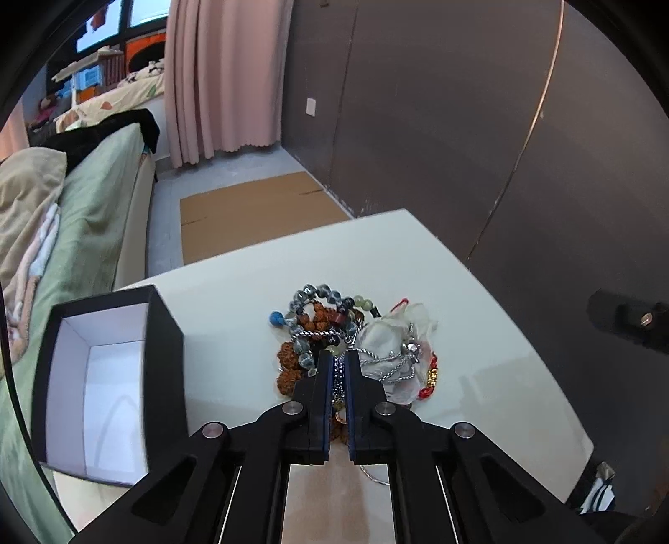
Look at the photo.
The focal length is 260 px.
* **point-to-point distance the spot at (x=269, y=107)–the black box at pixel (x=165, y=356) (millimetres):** 1547
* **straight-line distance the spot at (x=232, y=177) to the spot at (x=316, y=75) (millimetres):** 683
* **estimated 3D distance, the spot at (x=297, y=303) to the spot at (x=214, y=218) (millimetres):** 980
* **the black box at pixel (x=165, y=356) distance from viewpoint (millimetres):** 126
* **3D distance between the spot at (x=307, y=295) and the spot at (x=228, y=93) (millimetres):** 1474
